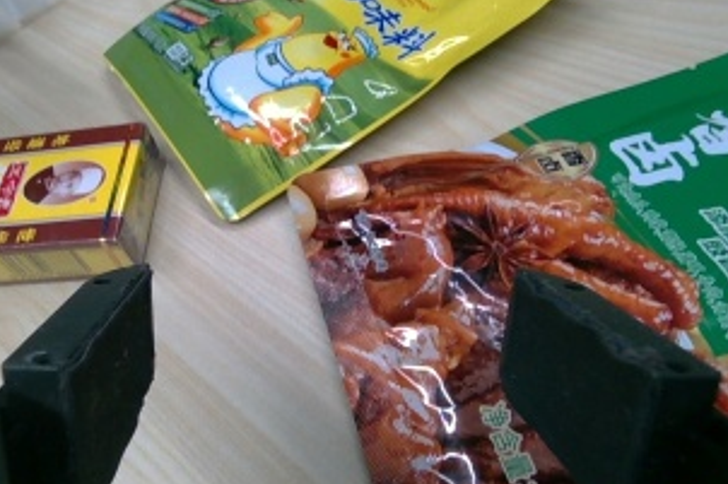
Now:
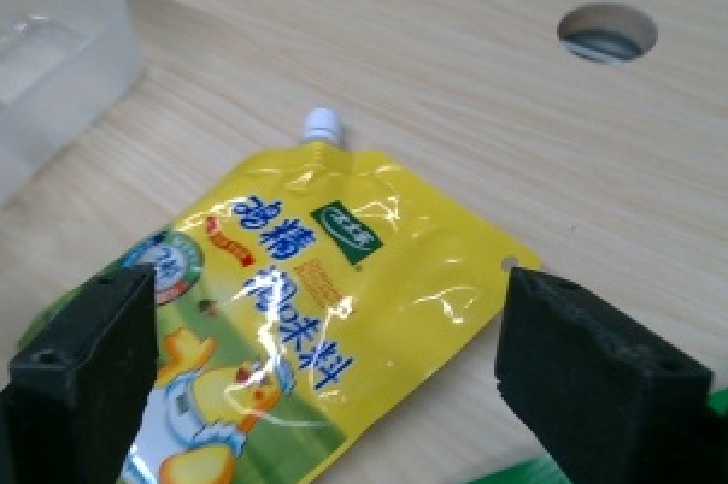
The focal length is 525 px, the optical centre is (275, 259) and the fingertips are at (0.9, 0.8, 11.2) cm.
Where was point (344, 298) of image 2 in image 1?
[424, 1]
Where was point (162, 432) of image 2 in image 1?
[253, 79]
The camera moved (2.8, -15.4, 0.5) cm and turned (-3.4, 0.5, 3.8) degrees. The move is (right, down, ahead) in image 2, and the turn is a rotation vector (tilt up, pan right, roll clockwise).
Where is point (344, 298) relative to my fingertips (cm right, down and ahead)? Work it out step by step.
Match in image 1: (424, 1)
Lens distortion: small
Corrected for the turn = (424, 1) rotated by (3.4, -0.5, -3.8) degrees = (405, -48)
Disparity in y = -48 - 298 = -346 px
Pixels from centre = -48 - 259 = -307 px
Depth = (focal length × move down - pixels from centre × move ahead) / disparity = (525 × (-15.4) - (-307) × 0.5) / (-346) = (-8085 - (-153.5)) / (-346) = -7931.5 / (-346) = 22.9 cm
Right of the camera = (x - centre x) × depth / focal length = (344 - 275) × 22.9 / 525 = 3.0 cm
Down from the camera = (y - centre y) × depth / focal length = (298 - 259) × 22.9 / 525 = 1.7 cm
From the fingertips = (right, down, depth) - fingertips = (3.0, 1.7, 22.9) - (0.9, 0.8, 11.2) = (2.1, 0.9, 11.7) cm
Between the fingers? no
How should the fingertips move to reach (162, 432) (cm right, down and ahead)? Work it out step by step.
Match in image 1: (253, 79)
Lens distortion: small
Corrected for the turn = (253, 79) rotated by (3.4, -0.5, -3.8) degrees = (235, 45)
Disparity in y = 45 - 432 = -387 px
Pixels from centre = 45 - 259 = -214 px
Depth = (focal length × move down - pixels from centre × move ahead) / disparity = (525 × (-15.4) - (-214) × 0.5) / (-387) = (-8085 - (-107)) / (-387) = -7978 / (-387) = 20.6 cm
Right of the camera = (x - centre x) × depth / focal length = (162 - 275) × 20.6 / 525 = -4.4 cm
Down from the camera = (y - centre y) × depth / focal length = (432 - 259) × 20.6 / 525 = 6.8 cm
From the fingertips = (right, down, depth) - fingertips = (-4.4, 6.8, 20.6) - (0.9, 0.8, 11.2) = (-5.3, 6.0, 9.4) cm
Between the fingers? no
